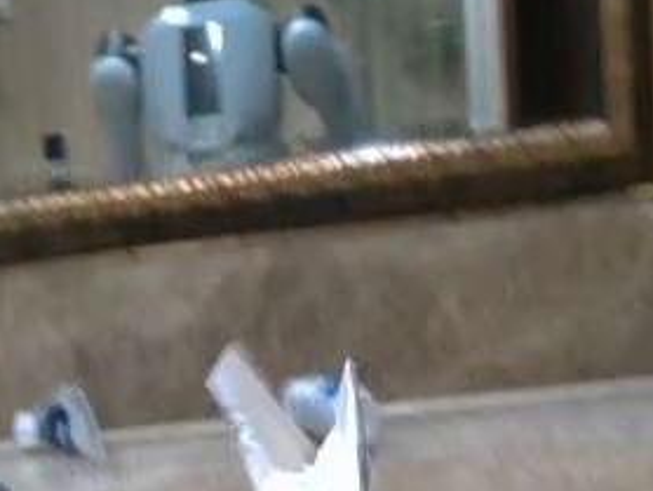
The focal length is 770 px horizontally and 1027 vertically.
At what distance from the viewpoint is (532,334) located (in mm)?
684

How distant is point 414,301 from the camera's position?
694 millimetres

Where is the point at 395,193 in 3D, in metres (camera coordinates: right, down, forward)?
(0.061, -0.033, 0.689)

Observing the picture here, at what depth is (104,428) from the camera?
28.48 inches

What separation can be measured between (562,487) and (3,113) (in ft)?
6.752

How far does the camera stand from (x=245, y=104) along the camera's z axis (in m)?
1.474

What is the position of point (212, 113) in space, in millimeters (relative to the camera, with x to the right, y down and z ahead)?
(-218, -184, 1463)

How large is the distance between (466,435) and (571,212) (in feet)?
0.632

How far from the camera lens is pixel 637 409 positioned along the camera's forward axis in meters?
0.596

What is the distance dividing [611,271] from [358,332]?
0.229 meters

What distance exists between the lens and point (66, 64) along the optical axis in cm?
217.3

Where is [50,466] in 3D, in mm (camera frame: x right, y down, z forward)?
(-240, 144, 649)

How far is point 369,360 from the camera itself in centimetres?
69.6

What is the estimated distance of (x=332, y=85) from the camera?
59.36 inches

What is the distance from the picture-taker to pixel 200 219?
2.322 feet

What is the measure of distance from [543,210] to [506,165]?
46mm

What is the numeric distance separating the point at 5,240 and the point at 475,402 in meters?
0.456

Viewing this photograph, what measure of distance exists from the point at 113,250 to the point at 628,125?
473mm
